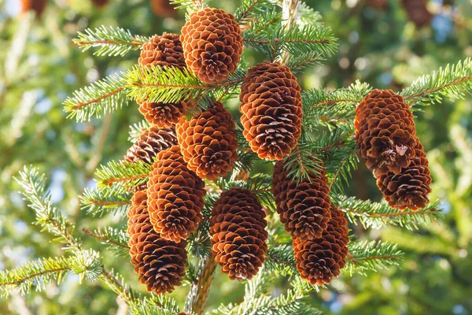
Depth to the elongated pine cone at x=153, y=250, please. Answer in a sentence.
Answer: It's roughly 30.3 inches from the lens.
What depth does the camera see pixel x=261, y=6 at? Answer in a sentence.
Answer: Its depth is about 33.7 inches.
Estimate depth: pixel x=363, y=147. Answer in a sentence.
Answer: I'd say 30.4 inches.
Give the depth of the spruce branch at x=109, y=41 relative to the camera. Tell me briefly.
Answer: Estimated at 33.5 inches.
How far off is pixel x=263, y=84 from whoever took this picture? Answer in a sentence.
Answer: It's about 29.8 inches away.
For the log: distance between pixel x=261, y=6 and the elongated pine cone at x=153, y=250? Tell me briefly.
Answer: Estimated: 10.4 inches.
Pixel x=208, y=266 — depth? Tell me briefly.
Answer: Looks like 33.9 inches.
